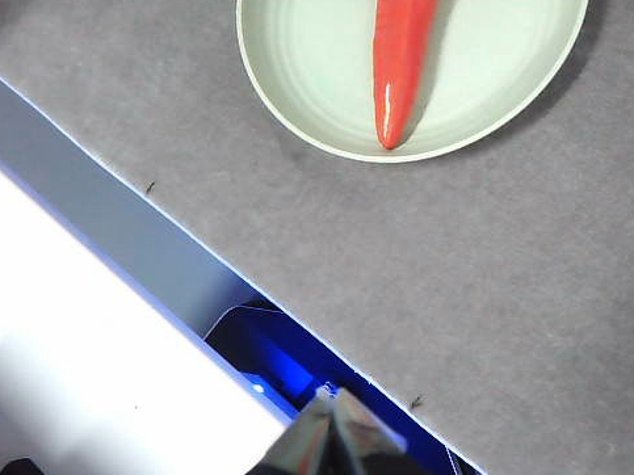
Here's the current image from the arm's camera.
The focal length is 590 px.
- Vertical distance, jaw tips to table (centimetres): 20.6
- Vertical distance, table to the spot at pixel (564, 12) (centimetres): 2.0
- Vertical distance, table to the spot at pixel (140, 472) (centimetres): 0.0
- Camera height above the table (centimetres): 33.8
